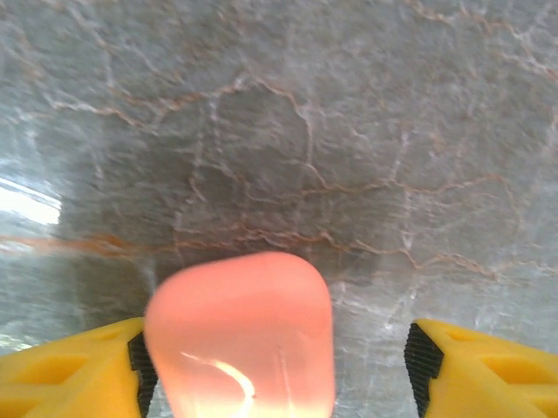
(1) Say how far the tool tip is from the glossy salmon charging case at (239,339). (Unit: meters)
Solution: I'd put it at 0.021 m.
